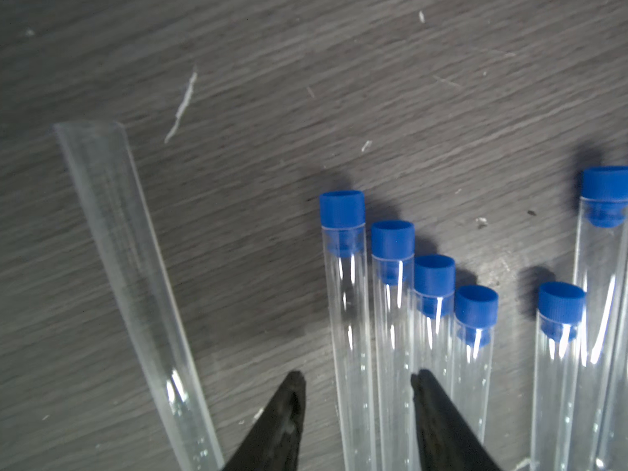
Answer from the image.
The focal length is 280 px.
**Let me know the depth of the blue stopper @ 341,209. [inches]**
3.5 in.

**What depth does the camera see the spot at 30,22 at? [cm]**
9.2 cm.

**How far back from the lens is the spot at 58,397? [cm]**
12.2 cm.

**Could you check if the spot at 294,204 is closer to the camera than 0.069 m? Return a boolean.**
False

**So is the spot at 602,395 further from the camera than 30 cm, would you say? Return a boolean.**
False

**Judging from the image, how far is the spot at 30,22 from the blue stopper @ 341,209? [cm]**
10.4 cm.

